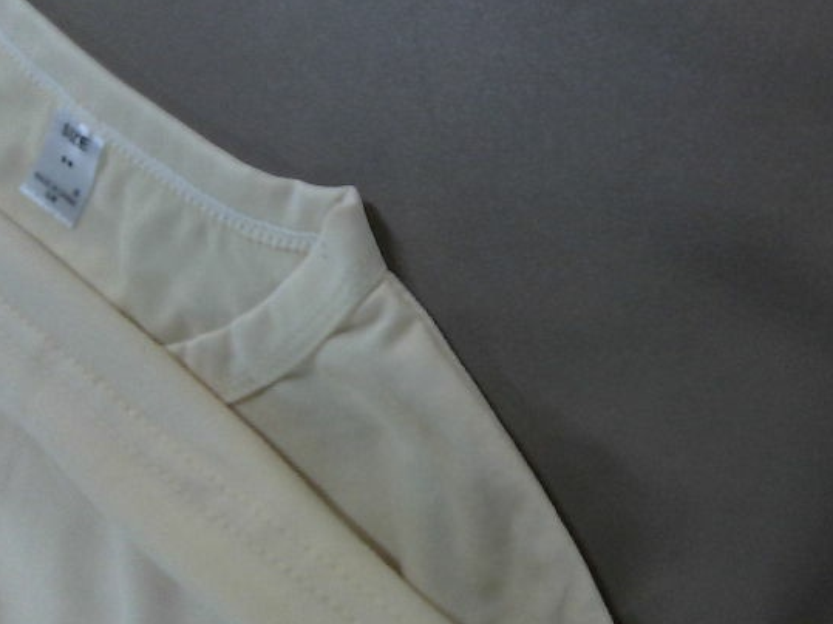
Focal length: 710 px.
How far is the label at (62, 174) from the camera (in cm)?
21.8
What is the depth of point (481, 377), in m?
0.17
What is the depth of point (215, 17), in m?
0.19
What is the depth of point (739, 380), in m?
0.15
